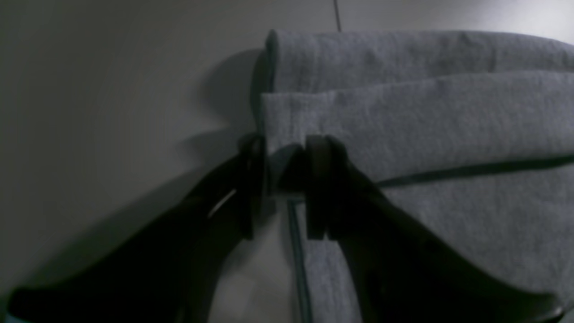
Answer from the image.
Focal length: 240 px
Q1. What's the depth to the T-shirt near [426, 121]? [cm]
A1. 12.8 centimetres from the camera.

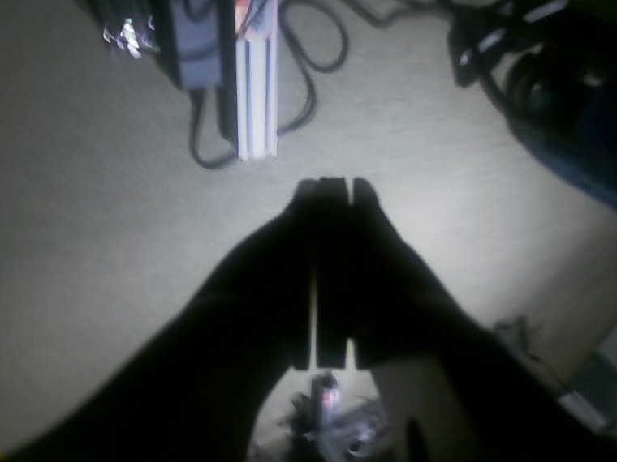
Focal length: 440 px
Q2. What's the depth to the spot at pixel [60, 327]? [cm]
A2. 79.1 centimetres from the camera.

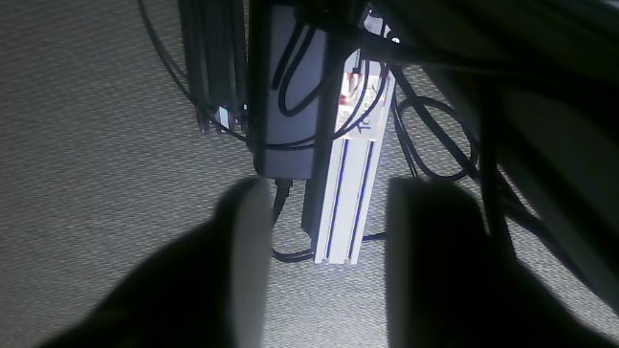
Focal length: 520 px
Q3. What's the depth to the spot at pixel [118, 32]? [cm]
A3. 64.5 centimetres from the camera.

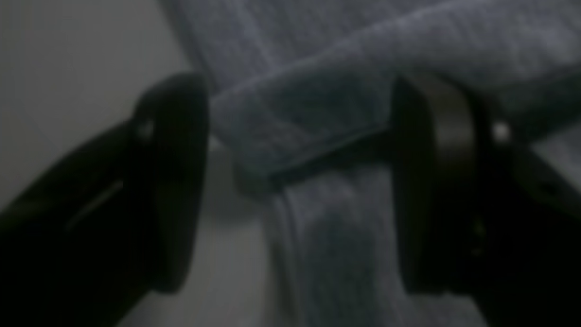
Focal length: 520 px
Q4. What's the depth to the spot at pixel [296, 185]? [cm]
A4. 14.6 centimetres from the camera.

